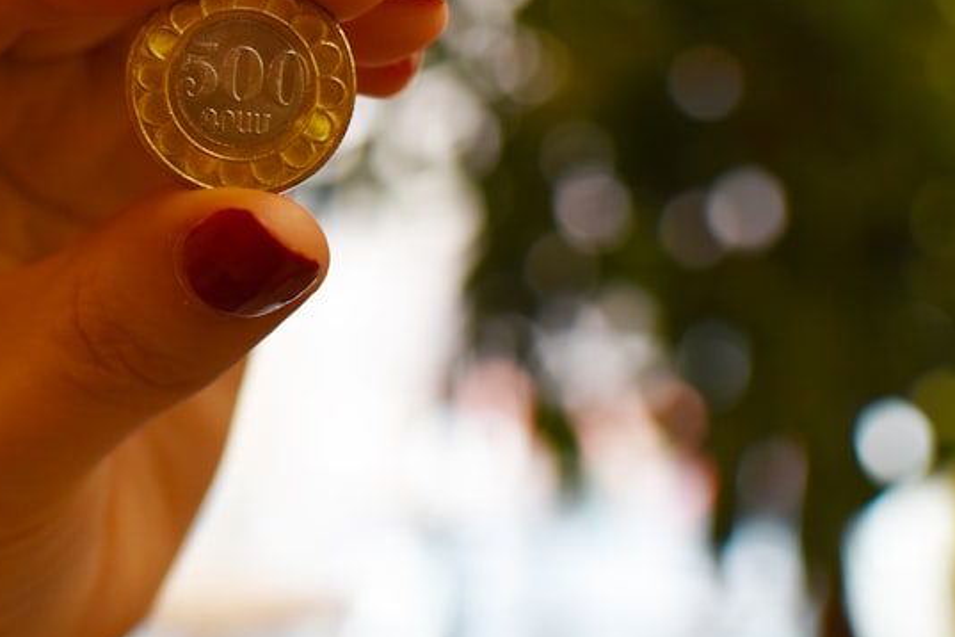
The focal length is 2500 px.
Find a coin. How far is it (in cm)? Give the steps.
Pixel: (242, 84)
Opposite edges: (128, 86), (354, 84)
Size in the image = sqrt((354 - 128)^2 + (86 - 84)^2) = 226 px
Actual size ≈ 2.2 cm
Distance = focal length * actual size / size in the image = 2500 * 2.2 / 226 = 24.3 cm
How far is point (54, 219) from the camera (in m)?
0.278
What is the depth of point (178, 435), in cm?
29.1
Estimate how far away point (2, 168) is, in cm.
27.3
